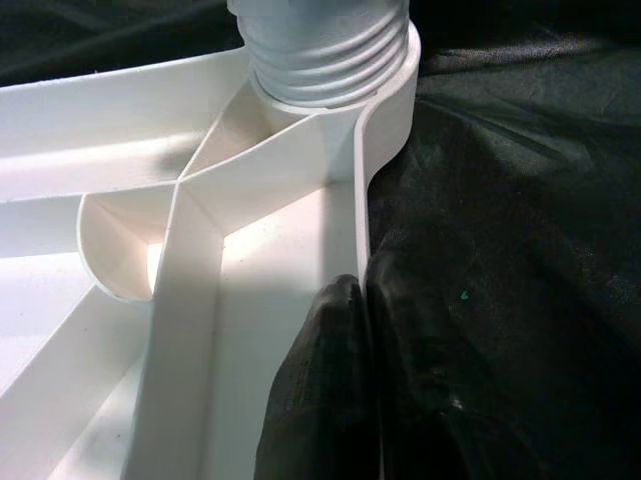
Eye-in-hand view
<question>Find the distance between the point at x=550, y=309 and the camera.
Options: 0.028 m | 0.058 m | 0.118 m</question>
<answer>0.118 m</answer>
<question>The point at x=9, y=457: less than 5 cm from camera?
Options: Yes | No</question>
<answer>No</answer>
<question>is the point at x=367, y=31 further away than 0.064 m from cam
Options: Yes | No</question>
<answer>Yes</answer>
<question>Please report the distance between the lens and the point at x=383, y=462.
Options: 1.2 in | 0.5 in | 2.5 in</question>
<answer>2.5 in</answer>
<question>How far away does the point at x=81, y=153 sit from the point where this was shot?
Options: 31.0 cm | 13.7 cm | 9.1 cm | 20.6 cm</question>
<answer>20.6 cm</answer>
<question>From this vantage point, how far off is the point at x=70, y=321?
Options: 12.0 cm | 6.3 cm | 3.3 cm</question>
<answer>12.0 cm</answer>
